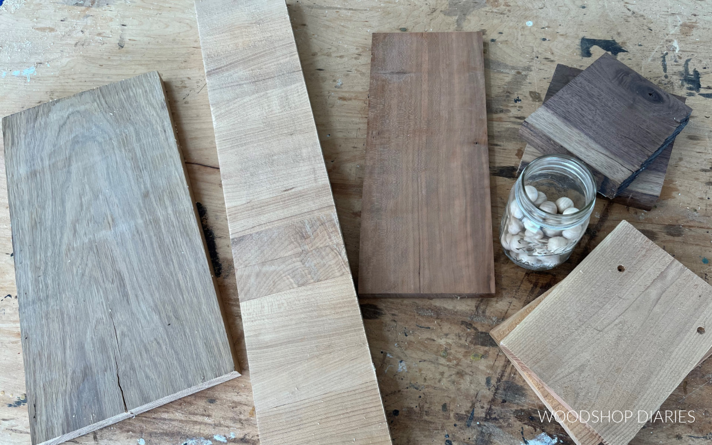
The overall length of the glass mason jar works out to 117mm.
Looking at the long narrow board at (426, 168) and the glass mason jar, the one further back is the long narrow board.
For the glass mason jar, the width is 82mm.
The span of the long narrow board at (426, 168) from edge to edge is 138mm.
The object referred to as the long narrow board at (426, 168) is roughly 295mm long.
